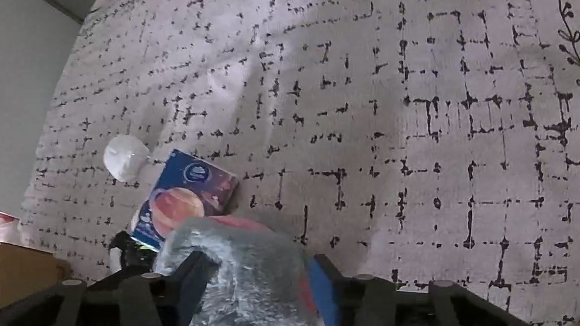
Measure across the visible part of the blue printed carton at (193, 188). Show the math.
Real span: about 5.9 cm
Opposite edges: (167, 236), (208, 162)
Apparent span = sqrt((208 - 167)^2 + (236 - 162)^2) = 85 px
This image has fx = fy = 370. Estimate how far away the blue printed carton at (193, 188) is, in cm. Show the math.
Distance = focal length * real span / apparent span = 370 * 5.9 / 85 = 25.7 cm
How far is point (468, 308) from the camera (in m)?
0.073
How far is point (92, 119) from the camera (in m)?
0.441
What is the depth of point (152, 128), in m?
0.361
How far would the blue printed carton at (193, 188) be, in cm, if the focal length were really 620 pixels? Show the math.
Distance = focal length * real span / apparent span = 620 * 5.9 / 85 = 43.0 cm
